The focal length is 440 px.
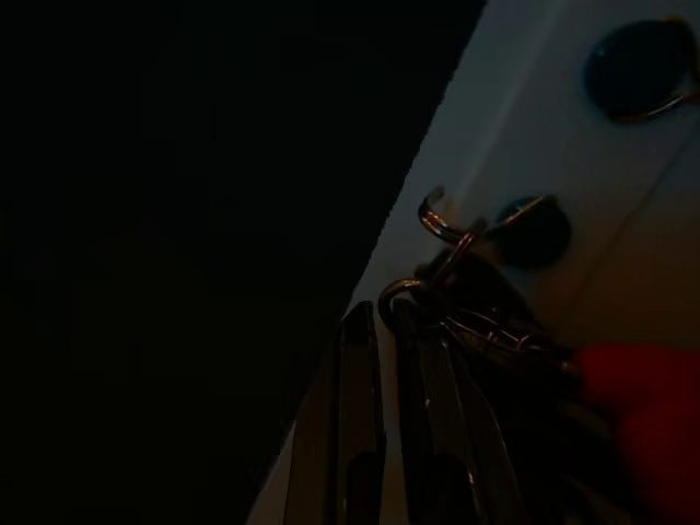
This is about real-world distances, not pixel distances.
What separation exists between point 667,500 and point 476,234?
6.6 centimetres

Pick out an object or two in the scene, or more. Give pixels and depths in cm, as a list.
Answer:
- end hook [439,223]: 11.5 cm

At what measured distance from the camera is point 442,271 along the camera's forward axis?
4.27 inches

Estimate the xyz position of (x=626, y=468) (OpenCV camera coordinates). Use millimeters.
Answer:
(52, 38, 83)

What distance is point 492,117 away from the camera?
0.122 meters

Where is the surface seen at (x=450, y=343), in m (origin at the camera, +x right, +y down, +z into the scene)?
(0.020, 0.016, 0.089)

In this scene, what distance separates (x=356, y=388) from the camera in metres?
0.078

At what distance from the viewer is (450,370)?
0.081 metres

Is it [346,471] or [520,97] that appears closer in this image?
[346,471]

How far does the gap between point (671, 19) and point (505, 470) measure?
0.105 metres

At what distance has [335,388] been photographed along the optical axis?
78mm

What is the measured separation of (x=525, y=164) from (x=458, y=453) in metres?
0.083

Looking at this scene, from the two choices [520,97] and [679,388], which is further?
[520,97]

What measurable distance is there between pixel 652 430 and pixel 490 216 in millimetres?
60

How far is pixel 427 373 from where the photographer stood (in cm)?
8.0

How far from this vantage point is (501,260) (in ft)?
0.378

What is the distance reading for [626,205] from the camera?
10.5cm
